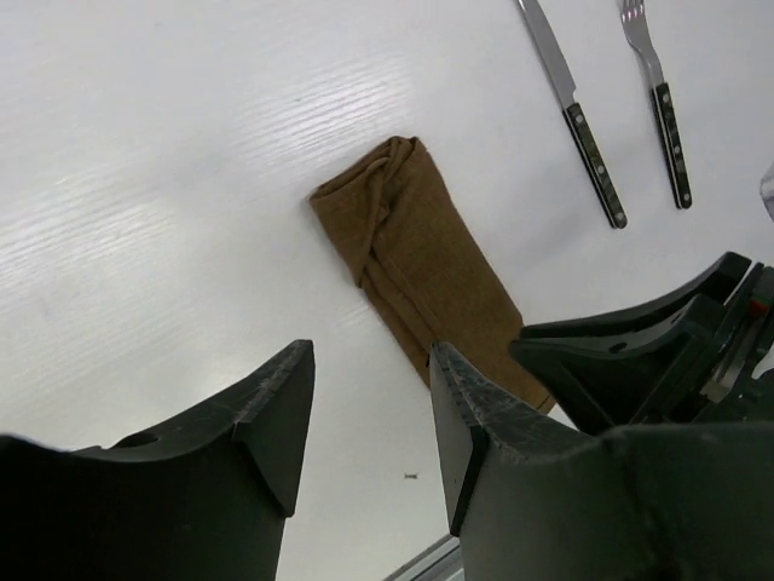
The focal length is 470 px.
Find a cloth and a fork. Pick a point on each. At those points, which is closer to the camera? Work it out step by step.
Cloth: pixel (388, 214), depth ≈ 31.5 cm
Fork: pixel (668, 120), depth ≈ 40.6 cm
Depths: 31.5 < 40.6
Closer to the camera: cloth
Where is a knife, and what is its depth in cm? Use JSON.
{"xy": [541, 33], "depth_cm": 35.2}
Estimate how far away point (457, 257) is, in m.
0.341
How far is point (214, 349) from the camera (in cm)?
30.5
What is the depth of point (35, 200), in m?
0.256
